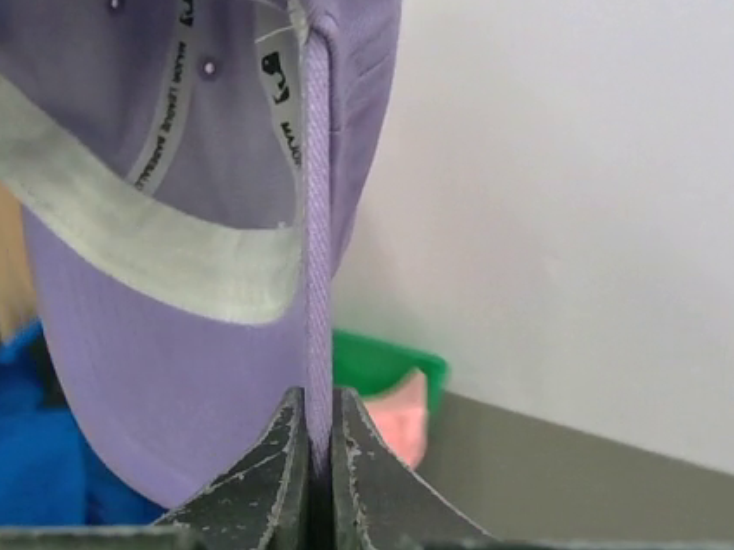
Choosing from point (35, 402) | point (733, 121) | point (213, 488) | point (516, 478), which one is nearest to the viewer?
point (213, 488)

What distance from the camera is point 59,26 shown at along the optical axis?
0.203 metres

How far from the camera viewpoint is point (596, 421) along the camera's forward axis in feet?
2.217

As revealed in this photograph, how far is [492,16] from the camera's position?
55.5cm

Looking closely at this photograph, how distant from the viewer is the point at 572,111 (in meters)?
0.566

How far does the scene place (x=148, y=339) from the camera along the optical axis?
8.65 inches

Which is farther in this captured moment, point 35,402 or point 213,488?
point 35,402

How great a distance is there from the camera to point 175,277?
216 millimetres

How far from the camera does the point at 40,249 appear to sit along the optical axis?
221 millimetres

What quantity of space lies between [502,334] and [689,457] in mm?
217

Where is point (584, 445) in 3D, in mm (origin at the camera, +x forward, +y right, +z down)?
(665, 213, 168)

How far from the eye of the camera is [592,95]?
1.825 ft

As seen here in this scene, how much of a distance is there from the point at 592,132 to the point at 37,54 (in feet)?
1.523

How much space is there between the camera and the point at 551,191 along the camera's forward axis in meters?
0.598

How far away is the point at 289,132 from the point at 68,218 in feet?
0.257

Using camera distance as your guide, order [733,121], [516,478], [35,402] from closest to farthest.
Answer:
1. [35,402]
2. [733,121]
3. [516,478]

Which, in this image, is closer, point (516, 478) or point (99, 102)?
point (99, 102)

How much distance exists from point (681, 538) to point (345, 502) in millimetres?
587

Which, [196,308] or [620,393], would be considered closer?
[196,308]

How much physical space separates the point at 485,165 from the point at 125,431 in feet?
1.480

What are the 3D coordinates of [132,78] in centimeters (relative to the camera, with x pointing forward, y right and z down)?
(21.2, -7.3, -6.1)

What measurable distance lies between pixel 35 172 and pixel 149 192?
36 mm

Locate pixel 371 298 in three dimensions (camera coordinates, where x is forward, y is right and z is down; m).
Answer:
(0.702, 0.004, 0.025)
